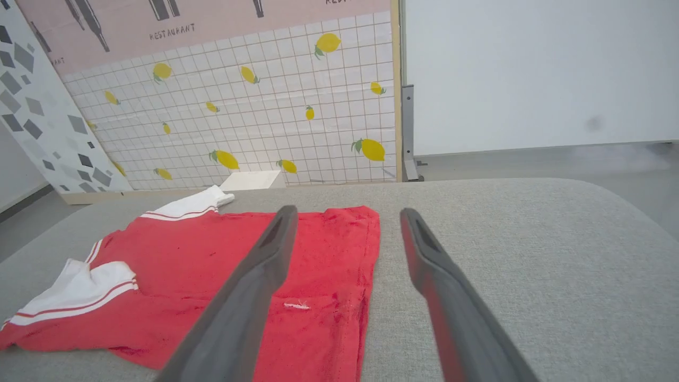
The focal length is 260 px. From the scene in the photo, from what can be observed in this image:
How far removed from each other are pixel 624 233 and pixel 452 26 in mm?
800

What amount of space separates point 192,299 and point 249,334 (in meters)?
0.280

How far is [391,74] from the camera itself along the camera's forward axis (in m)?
0.784

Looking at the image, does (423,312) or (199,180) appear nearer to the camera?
(423,312)

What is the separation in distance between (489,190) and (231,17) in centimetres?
83.7

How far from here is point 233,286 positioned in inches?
2.83

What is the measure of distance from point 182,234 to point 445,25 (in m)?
0.953

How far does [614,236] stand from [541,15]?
83.5 cm

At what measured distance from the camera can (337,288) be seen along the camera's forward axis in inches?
10.75

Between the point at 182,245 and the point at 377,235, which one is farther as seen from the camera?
the point at 182,245

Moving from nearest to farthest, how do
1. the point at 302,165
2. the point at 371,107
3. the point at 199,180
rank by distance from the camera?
the point at 371,107
the point at 302,165
the point at 199,180

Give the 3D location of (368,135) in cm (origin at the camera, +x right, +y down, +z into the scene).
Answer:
(10.0, -19.1, 90.4)

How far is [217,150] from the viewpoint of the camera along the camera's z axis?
1037 millimetres

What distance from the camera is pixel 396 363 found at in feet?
0.696

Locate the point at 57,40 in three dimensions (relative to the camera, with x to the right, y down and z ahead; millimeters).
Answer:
(-1010, -537, 863)

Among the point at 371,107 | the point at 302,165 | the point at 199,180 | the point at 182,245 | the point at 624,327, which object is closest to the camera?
the point at 624,327

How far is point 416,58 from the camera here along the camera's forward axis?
35.78 inches

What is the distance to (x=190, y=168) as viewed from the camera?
3.653 ft

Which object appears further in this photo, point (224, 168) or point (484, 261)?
point (224, 168)

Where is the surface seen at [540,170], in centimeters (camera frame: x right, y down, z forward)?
(77.1, -7.7, 99.5)

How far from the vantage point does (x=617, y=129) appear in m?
0.933

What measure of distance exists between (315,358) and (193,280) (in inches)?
7.37

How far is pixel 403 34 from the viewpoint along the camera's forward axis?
0.827 metres
